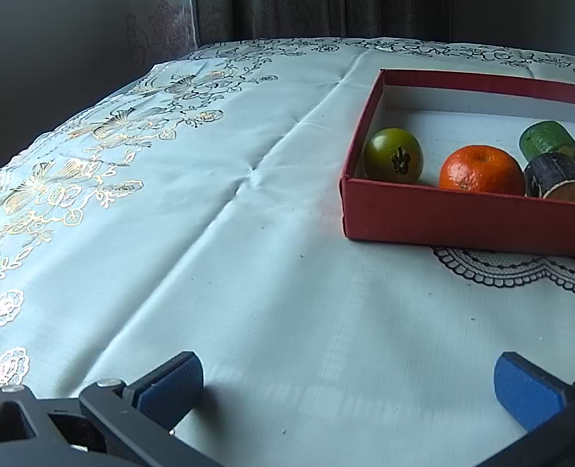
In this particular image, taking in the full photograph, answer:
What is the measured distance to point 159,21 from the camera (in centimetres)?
70.8

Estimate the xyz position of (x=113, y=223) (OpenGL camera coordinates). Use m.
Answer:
(-0.109, 0.007, -0.260)

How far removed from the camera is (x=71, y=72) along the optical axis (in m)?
0.734

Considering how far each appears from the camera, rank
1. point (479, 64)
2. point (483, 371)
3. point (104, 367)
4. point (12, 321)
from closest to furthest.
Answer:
point (483, 371), point (104, 367), point (12, 321), point (479, 64)

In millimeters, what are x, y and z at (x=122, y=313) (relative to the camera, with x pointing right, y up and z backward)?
(-78, -36, -195)

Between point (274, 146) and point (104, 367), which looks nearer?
point (104, 367)

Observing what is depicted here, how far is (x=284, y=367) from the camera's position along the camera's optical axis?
0.161 metres

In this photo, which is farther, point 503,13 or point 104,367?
point 503,13

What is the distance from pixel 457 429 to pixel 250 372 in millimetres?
77

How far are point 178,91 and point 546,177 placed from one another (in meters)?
0.398

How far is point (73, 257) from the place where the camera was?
9.30 inches

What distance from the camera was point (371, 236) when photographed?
214 millimetres

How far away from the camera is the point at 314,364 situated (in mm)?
160

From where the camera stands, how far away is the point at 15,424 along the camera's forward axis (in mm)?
83

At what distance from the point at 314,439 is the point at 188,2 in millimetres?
727

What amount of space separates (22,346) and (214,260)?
10.8 cm

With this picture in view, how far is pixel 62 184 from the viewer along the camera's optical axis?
0.319 metres

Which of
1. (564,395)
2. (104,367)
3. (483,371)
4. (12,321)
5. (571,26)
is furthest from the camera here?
(571,26)

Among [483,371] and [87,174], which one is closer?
[483,371]

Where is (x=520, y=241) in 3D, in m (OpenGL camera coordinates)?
(0.110, -0.003, -0.189)

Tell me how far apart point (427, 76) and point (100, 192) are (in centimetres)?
26.8

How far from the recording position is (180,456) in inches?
2.79

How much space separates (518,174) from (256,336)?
148mm
